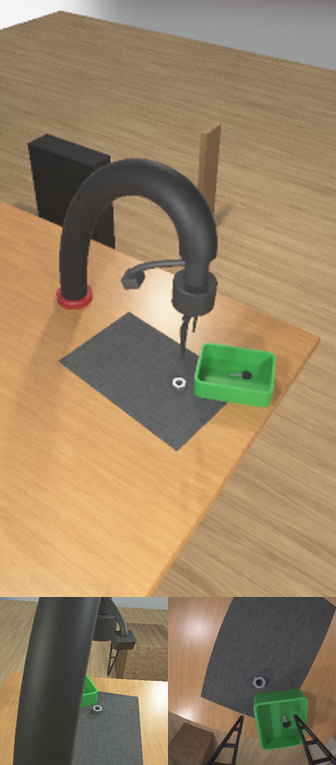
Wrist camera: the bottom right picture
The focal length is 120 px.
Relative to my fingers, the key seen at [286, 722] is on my right.
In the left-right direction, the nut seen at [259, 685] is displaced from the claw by 1.6 centimeters left.
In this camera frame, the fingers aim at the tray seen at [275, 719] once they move down.
